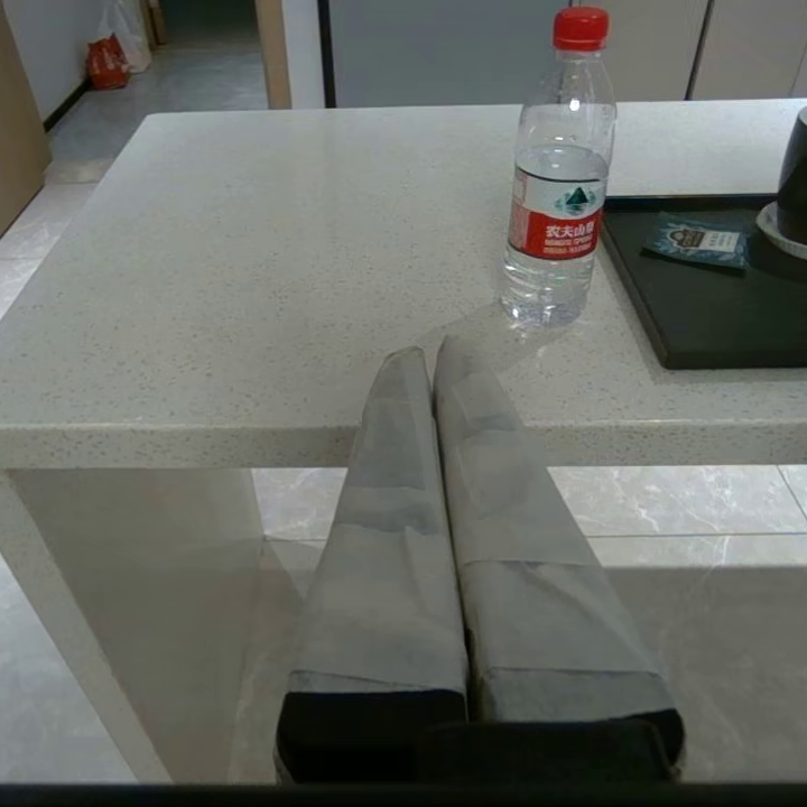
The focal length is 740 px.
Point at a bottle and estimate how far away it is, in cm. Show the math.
Location: (559, 169)
Edge pixels: (514, 162), (608, 176)
Apparent span = √((608 - 514)² + (176 - 162)²) = 95 px
Actual span ≈ 6.1 cm
Distance = focal length × actual span / apparent span = 740 × 6.1 / 95 = 47.5 cm
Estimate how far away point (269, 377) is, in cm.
51.1
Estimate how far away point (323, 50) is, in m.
1.980
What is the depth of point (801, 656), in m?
1.276
